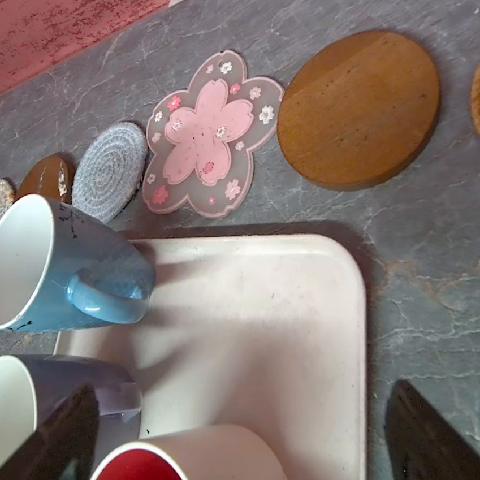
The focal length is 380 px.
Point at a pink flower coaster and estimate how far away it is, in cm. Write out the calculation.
Pixel: (211, 122)
Endpoints: (174, 209), (241, 58)
Apparent span = √((241 - 174)² + (209 - 58)²) = 165 px
Real span ≈ 14.1 cm
Depth = focal length · real span / apparent span = 380 · 14.1 / 165 = 32.5 cm
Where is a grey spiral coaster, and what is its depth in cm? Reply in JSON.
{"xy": [113, 163], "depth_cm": 39.4}
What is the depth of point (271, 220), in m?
0.28
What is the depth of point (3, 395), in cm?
25.3
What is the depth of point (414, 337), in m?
0.21
